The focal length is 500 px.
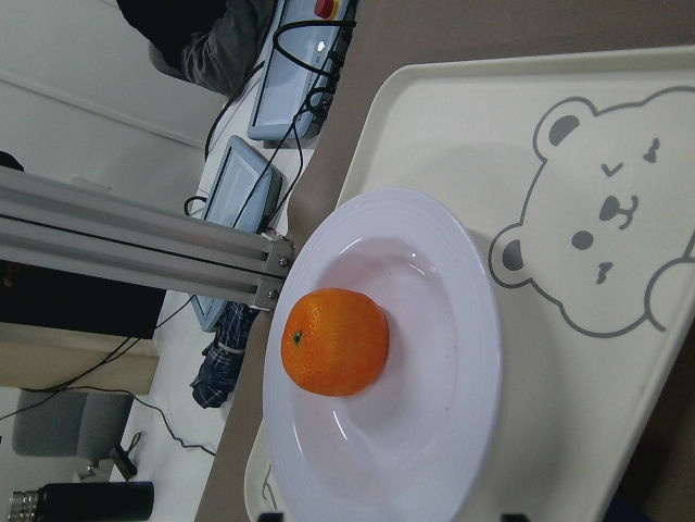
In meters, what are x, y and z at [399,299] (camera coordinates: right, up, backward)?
(0.034, -0.027, -0.339)

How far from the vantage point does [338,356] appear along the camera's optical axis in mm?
310

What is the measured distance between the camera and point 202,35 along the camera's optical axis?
40.15 inches

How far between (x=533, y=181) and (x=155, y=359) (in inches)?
39.71

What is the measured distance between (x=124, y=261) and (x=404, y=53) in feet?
0.894

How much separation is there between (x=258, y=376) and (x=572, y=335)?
31.2 cm

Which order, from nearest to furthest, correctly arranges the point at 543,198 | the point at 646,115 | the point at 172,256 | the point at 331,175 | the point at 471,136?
the point at 646,115 → the point at 543,198 → the point at 471,136 → the point at 172,256 → the point at 331,175

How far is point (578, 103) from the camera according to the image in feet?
0.847

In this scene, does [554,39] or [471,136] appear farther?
[471,136]

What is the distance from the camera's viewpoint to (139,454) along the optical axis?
1062mm

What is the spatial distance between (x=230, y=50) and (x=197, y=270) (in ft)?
2.284

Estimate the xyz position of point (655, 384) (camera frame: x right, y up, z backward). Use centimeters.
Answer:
(11.9, -4.8, -19.4)

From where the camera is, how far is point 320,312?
32.1 cm

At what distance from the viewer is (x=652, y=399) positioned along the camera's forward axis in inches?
7.66

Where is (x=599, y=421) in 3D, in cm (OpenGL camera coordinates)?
(10.8, -7.0, -21.6)

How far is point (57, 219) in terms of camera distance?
35.6cm

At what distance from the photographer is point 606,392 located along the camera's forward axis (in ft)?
0.709

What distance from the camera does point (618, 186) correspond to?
231 millimetres

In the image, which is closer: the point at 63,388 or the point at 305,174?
the point at 305,174

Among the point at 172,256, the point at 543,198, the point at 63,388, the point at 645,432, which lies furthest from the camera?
the point at 63,388

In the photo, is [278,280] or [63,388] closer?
[278,280]

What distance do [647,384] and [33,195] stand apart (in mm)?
378

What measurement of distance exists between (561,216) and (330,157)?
24.7 cm
